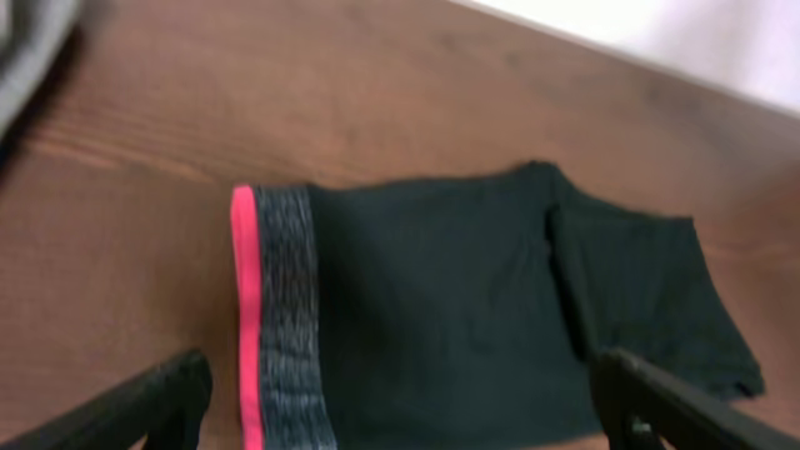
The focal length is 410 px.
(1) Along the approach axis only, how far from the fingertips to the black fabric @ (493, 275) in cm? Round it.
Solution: ~21 cm
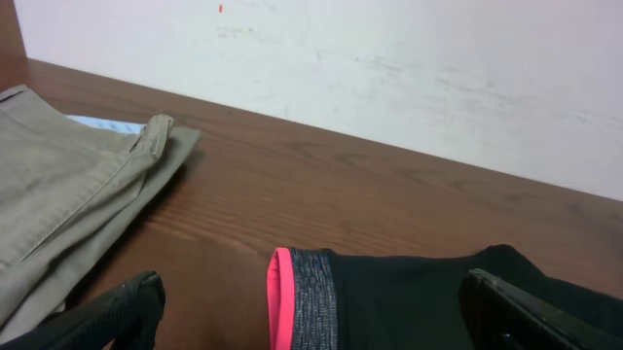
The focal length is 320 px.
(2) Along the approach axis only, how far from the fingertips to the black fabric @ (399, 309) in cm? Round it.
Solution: ~14 cm
